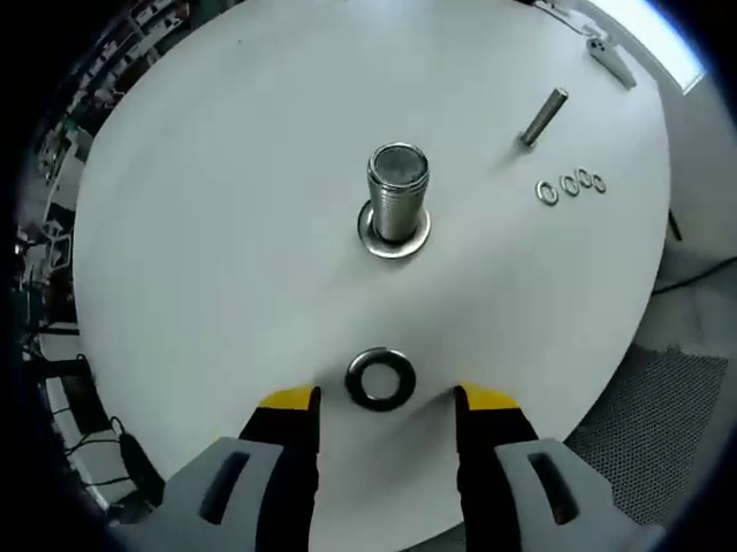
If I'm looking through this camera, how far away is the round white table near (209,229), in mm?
140 mm.
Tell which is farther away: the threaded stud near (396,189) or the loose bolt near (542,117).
The loose bolt.
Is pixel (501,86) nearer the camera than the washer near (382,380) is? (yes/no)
No.
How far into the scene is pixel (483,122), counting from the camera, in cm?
14.7 cm.
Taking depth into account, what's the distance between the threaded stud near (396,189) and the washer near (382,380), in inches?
4.0 in.
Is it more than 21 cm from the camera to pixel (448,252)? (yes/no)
No.
